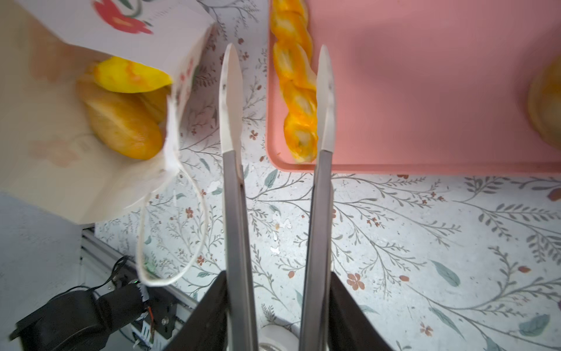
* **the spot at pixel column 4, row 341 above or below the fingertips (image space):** below
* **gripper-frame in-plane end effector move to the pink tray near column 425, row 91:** 14.5 centimeters right / 6.7 centimeters up
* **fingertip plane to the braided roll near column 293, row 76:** 18.7 centimeters
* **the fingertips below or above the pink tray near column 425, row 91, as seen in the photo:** below
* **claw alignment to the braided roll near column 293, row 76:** 2.0 centimeters right / 7.7 centimeters up
